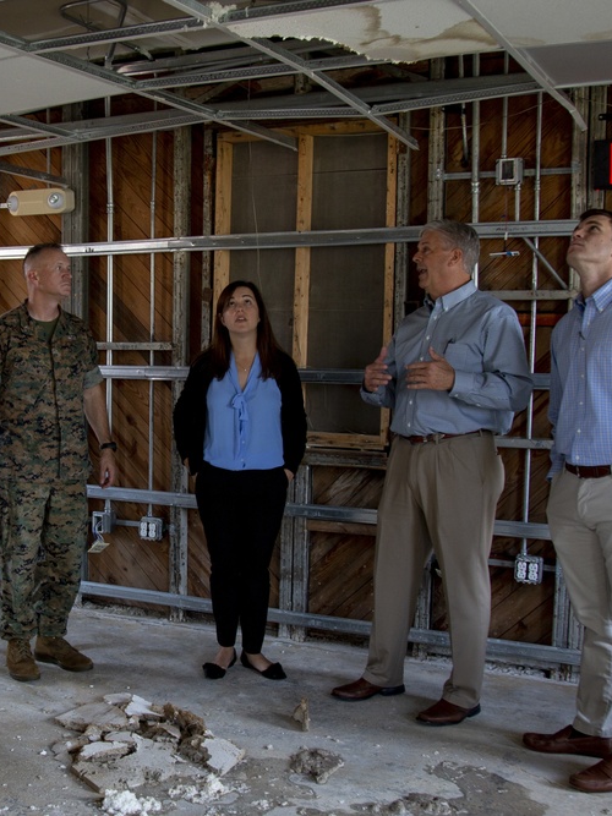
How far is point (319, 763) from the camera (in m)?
3.301
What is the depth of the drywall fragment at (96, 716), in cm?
369.3
